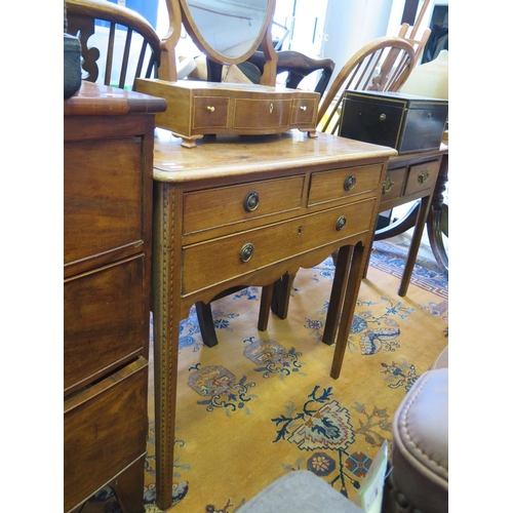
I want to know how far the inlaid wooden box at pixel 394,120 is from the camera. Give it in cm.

approx. 232.1 cm

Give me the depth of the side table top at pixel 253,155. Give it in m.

approx. 1.728 m

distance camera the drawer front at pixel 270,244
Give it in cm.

approx. 179.4 cm

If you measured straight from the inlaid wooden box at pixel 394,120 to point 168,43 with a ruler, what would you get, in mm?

approx. 898 mm

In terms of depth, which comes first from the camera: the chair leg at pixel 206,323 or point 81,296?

point 81,296

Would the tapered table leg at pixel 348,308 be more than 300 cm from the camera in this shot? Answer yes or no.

no

